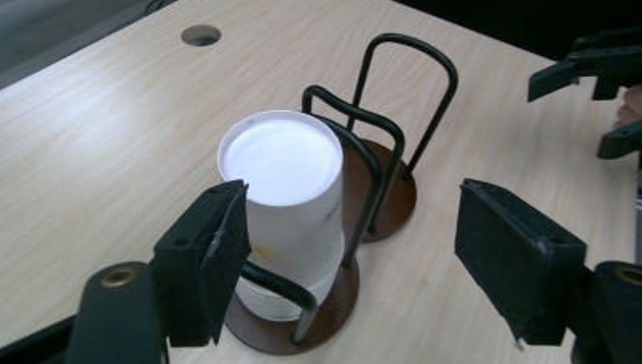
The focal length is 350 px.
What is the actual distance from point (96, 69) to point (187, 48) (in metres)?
0.10

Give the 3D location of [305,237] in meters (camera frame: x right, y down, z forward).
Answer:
(-0.007, 0.025, 0.158)

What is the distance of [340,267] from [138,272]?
206 mm

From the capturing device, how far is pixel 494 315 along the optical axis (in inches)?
10.24

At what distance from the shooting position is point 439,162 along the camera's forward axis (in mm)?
345

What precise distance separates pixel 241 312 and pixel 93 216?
0.498 ft

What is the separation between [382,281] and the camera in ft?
0.88

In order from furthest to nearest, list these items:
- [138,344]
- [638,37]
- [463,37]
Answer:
1. [463,37]
2. [638,37]
3. [138,344]

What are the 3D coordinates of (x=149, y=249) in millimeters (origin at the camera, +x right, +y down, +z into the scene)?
(-133, 53, 268)

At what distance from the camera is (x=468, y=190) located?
9.2 centimetres

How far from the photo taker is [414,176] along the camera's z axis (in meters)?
0.33

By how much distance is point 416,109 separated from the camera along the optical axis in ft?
1.27

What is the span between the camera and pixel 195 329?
0.07 metres

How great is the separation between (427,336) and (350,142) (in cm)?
16.1

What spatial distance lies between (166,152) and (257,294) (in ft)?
0.61

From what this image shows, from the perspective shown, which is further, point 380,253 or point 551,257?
point 380,253

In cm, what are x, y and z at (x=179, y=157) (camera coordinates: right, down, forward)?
(-13.2, -2.3, 32.2)

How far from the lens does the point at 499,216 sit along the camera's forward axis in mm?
79

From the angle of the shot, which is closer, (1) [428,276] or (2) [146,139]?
(1) [428,276]

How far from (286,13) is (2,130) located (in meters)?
0.35

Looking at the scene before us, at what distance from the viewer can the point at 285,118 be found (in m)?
0.17

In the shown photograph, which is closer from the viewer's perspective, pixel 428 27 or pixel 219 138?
pixel 219 138

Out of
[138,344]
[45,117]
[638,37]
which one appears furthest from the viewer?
[45,117]
